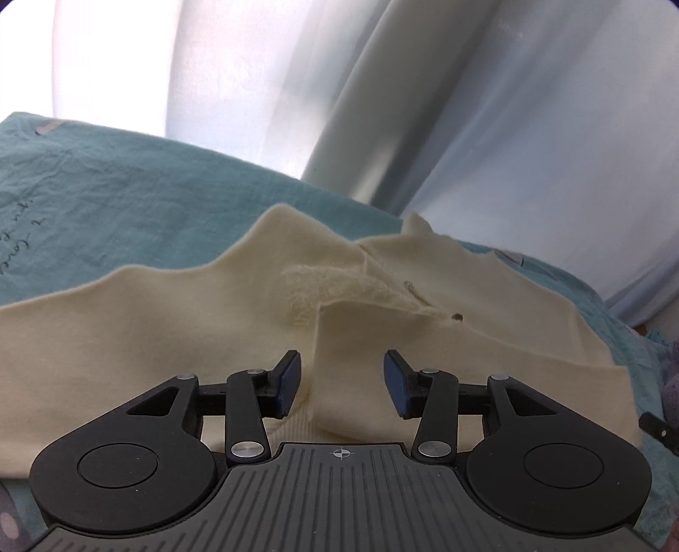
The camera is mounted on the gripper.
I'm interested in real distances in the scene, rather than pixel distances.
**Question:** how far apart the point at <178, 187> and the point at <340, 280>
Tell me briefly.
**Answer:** approx 16.8 centimeters

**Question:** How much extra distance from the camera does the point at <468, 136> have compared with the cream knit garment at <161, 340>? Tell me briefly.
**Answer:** About 18.0 centimeters further away.

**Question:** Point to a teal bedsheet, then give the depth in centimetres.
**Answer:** <127, 187>, 22.0 centimeters

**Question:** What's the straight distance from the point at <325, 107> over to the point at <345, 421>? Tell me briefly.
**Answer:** It comes to 28.6 centimeters.

